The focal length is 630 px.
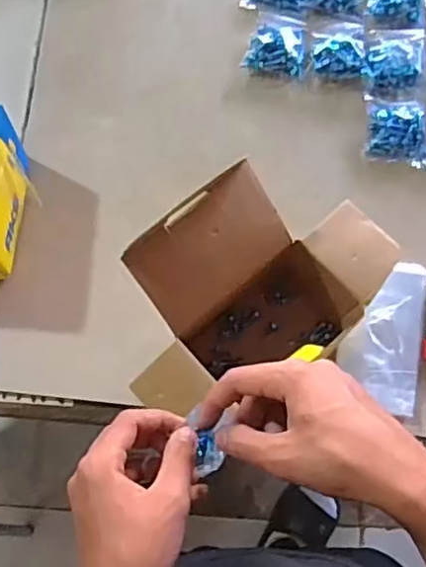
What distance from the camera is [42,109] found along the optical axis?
705 millimetres

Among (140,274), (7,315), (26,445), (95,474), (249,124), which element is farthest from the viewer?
(26,445)

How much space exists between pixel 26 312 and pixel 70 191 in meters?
0.138

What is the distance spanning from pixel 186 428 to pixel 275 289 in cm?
23.2

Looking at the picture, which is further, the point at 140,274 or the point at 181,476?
the point at 140,274

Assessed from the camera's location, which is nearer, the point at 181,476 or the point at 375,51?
the point at 181,476

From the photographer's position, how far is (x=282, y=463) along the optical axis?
0.382m

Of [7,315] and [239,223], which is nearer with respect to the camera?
[239,223]

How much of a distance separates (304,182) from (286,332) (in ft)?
0.539

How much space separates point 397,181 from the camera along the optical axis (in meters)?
0.705

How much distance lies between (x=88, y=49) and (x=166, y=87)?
0.319 ft

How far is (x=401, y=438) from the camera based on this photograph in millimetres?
373

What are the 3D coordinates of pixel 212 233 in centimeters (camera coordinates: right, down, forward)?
(-0.1, -4.1, 53.6)

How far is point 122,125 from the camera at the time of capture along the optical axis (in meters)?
0.712

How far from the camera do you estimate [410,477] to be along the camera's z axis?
1.144 feet

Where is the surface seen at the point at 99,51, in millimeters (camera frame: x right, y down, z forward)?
(-129, -261, 729)

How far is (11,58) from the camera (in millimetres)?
719

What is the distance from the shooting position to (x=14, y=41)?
72.6 cm

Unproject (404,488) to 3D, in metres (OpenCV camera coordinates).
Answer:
(0.106, 0.113, 0.346)

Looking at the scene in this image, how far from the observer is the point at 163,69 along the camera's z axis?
0.736 meters

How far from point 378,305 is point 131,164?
0.306 metres

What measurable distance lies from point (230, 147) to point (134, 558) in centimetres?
46.8

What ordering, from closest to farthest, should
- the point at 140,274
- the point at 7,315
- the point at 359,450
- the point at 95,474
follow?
the point at 359,450, the point at 95,474, the point at 140,274, the point at 7,315
